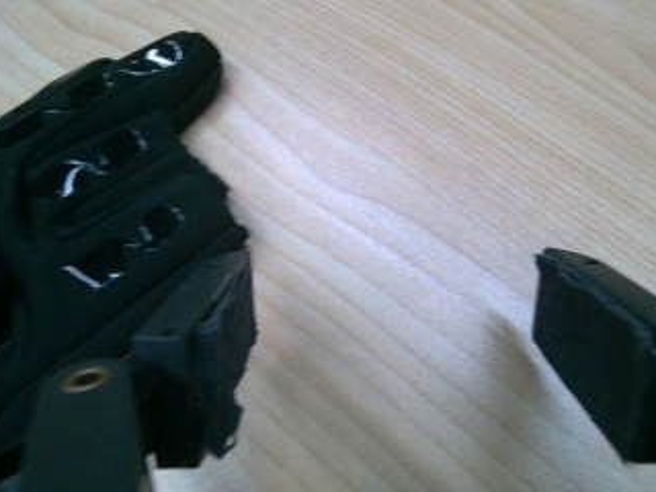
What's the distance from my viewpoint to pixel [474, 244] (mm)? 126 millimetres.
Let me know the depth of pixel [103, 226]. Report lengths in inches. 4.8 inches.
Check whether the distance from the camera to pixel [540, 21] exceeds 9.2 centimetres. Yes.
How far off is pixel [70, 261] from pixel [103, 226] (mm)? 12 millimetres.
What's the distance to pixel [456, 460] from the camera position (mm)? 101 millimetres.
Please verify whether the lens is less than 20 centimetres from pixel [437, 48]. Yes.
